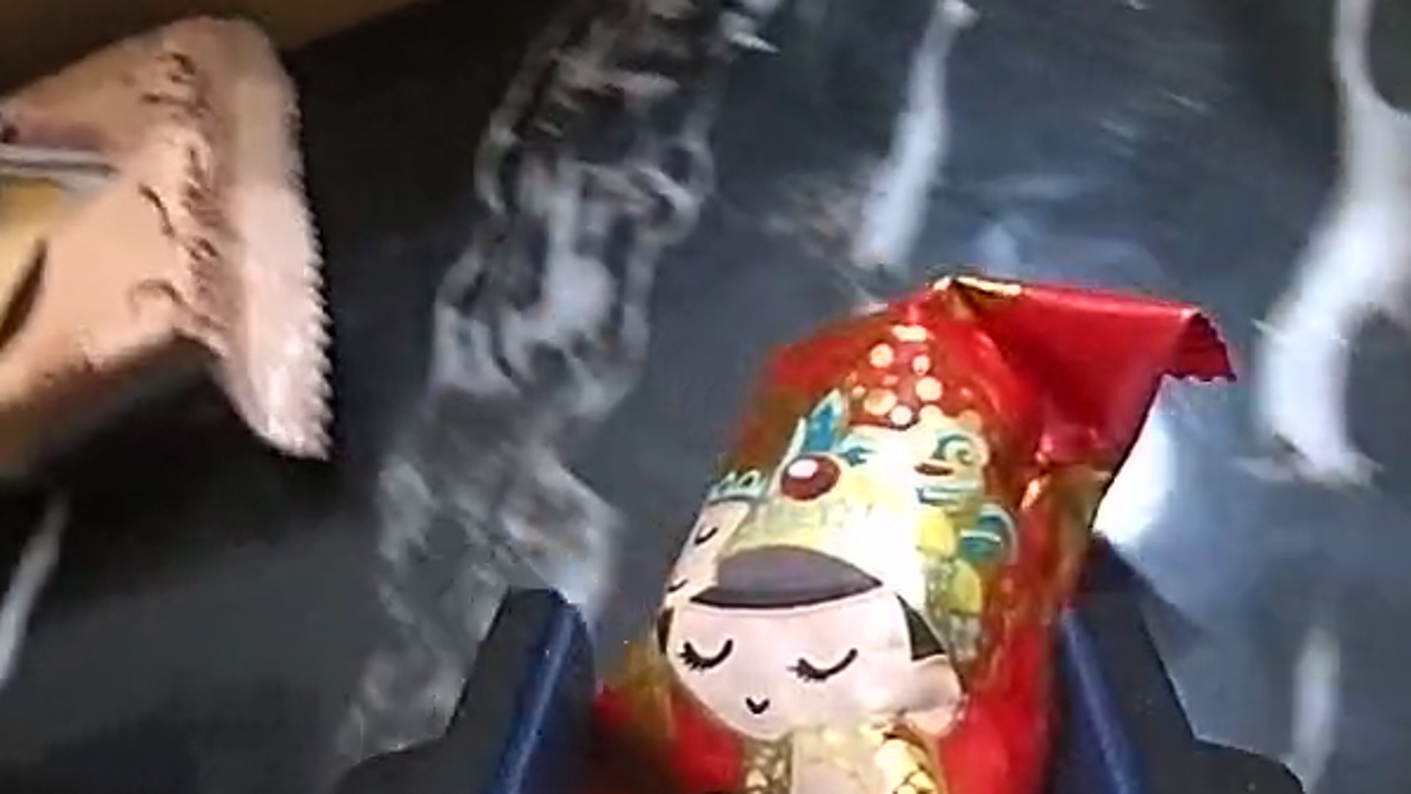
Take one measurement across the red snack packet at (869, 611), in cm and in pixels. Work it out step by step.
Actual size ≈ 3.0 cm
Endpoints: (683, 542), (1050, 679)
Size in pixels = √((1050 − 683)² + (679 − 542)²) = 392 px
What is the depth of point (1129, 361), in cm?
11.5
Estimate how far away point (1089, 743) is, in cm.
9.7
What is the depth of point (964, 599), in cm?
10.3
